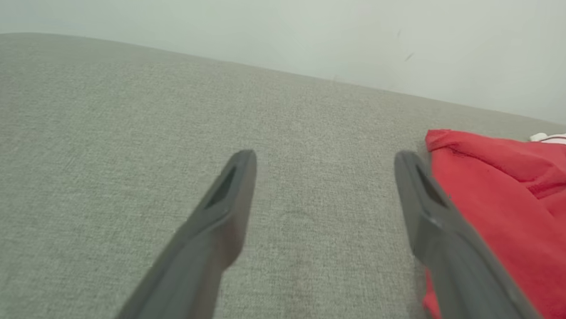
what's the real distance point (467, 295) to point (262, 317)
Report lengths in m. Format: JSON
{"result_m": 0.128}

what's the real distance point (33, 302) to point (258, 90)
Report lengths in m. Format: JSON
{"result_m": 0.250}

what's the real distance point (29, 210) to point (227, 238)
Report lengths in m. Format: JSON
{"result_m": 0.172}

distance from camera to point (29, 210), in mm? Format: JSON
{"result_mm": 200}

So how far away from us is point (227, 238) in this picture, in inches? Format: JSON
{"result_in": 3.3}

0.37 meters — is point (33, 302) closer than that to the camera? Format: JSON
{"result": true}

